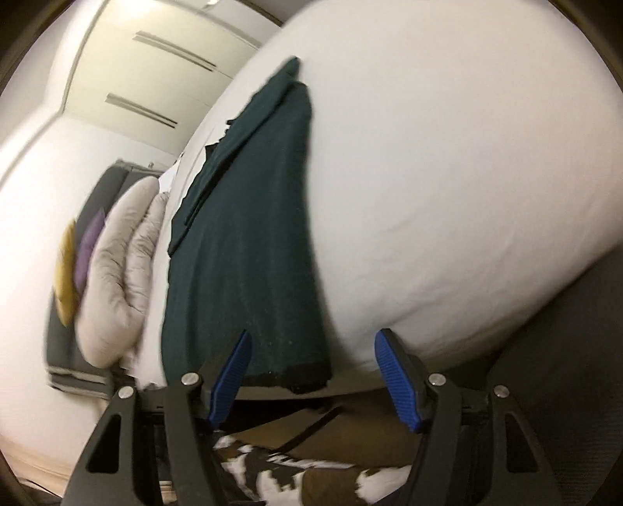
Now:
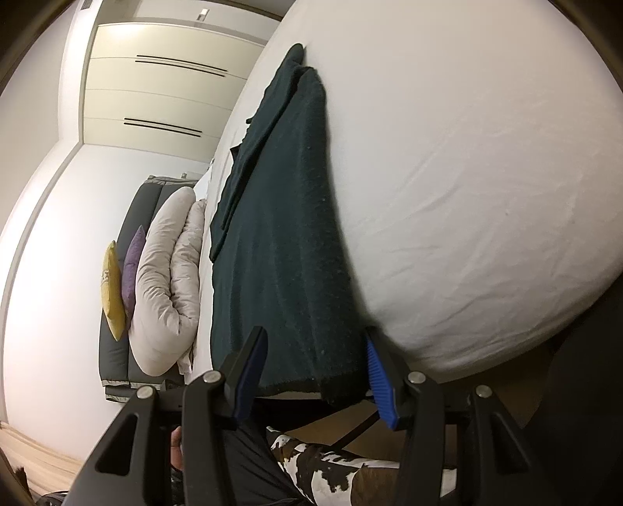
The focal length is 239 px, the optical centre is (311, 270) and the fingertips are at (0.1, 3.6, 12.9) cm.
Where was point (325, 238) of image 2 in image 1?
[297, 244]
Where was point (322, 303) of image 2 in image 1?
[291, 300]
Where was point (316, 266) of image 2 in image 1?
[286, 268]
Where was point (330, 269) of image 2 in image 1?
[300, 271]
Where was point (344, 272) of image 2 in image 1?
[311, 275]
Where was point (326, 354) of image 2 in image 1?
[293, 346]
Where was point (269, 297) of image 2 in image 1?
[230, 294]
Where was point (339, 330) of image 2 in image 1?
[307, 323]
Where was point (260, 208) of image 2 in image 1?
[230, 209]
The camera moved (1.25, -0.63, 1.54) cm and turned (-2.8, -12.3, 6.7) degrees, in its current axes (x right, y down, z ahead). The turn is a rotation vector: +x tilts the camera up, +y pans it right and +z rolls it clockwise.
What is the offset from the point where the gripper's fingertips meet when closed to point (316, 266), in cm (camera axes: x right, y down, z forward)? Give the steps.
In image 1: (286, 268)
Lens distortion: small
With the camera's turn undone = (286, 268) rotated by (2.8, 12.3, -6.7) degrees = (337, 256)
Shift in x = 337 - 316 = 21 px
Pixels from centre = 337 - 311 = 26 px
Depth = (focal length * move right - pixels from centre * move ahead) / shift = (239 * 1.25 - 26 * 1.54) / 21 = (298.75 - 40.04) / 21 = 258.71 / 21 = 12.3 cm
Right of the camera = (x - centre x) * depth / focal length = (316 - 311) * 12.3 / 239 = 0.3 cm
Down from the camera = (y - centre y) * depth / focal length = (266 - 270) * 12.3 / 239 = -0.2 cm
Offset = (right, down, depth) - fingertips = (0.3, -0.2, 12.3) - (0.1, 3.6, 12.9) = (0.2, -3.8, -0.6) cm
Between the fingers? no
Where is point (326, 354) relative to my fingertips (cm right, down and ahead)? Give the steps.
In image 1: (293, 346)
Lens distortion: too large to triangulate
Depth ~ 11.1 cm
Right of the camera ~ 0.7 cm
Down from the camera ~ 4.1 cm
Offset = (right, down, depth) - fingertips = (0.7, 4.1, 11.1) - (0.1, 3.6, 12.9) = (0.6, 0.5, -1.8) cm
Between the fingers? yes
